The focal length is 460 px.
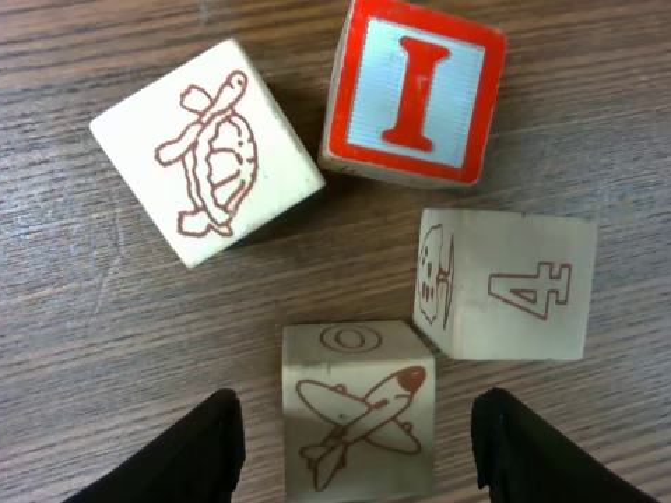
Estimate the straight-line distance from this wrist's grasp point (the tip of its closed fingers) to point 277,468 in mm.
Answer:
40

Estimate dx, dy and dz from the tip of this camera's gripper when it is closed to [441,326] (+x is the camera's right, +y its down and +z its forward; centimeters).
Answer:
(1.7, -1.8, 0.1)

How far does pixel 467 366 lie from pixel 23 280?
11.2 cm

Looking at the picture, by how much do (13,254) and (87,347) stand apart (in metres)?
0.027

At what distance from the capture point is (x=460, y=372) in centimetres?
12.2

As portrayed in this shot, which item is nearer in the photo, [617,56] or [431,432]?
[431,432]

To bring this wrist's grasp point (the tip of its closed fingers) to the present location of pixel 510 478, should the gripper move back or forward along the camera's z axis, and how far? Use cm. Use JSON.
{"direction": "back", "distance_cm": 1.8}

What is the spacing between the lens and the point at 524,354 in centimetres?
8.9

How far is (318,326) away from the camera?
0.371 ft

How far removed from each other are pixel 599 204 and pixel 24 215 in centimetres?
14.4

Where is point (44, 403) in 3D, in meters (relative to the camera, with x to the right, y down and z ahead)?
(-0.069, 0.036, 0.112)

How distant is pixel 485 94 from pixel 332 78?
0.036 meters

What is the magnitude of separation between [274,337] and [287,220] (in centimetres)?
3.0

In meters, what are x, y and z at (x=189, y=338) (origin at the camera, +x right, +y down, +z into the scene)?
(-0.036, 0.021, 0.114)

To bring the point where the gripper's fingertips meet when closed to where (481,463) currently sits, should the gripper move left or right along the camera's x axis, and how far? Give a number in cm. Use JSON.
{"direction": "right", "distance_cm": 2.5}

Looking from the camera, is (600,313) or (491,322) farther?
(600,313)

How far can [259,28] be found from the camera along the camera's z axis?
10.7 centimetres

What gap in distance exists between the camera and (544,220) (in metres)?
0.087

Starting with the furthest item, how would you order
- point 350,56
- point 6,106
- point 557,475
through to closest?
point 6,106, point 350,56, point 557,475

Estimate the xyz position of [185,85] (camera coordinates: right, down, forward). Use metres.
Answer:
(-0.025, -0.028, 0.079)

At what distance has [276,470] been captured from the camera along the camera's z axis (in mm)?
120

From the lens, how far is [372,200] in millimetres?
114

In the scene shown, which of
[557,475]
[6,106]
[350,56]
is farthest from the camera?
[6,106]

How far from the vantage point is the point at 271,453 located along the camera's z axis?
0.119 m

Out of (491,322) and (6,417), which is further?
(6,417)

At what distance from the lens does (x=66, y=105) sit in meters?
0.105

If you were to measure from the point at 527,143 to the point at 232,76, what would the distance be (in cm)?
7.7
